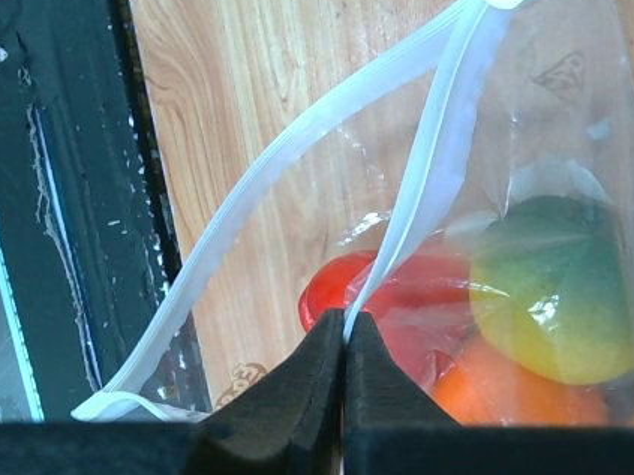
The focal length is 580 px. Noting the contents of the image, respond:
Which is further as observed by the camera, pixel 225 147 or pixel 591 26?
pixel 225 147

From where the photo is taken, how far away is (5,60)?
14.19 inches

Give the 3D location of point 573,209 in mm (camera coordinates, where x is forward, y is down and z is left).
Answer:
(245, -13, -112)

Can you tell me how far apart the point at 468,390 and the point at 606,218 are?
9.4 cm

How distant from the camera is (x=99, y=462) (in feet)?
0.11

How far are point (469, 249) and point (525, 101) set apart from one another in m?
0.07

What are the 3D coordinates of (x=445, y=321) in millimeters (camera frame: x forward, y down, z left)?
(244, 36, -55)

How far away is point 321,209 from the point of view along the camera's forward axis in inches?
11.73

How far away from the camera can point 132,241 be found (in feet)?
1.15

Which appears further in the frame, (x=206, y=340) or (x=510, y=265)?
(x=206, y=340)

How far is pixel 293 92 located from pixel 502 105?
0.10 m

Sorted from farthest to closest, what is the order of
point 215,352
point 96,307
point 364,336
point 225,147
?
point 96,307 > point 215,352 > point 225,147 > point 364,336

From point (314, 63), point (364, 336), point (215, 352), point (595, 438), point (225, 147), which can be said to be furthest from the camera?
point (215, 352)

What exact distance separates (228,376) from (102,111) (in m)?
0.17

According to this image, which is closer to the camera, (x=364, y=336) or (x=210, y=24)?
(x=364, y=336)

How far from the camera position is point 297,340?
0.32 meters

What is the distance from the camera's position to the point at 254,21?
29.7 cm

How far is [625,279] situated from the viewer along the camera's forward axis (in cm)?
22.6

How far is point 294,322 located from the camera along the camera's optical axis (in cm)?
31.5

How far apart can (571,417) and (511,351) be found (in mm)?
34

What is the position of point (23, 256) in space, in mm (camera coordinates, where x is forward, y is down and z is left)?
(381, 12, 182)

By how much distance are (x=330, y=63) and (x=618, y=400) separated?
198 millimetres

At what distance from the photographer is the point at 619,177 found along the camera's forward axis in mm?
240
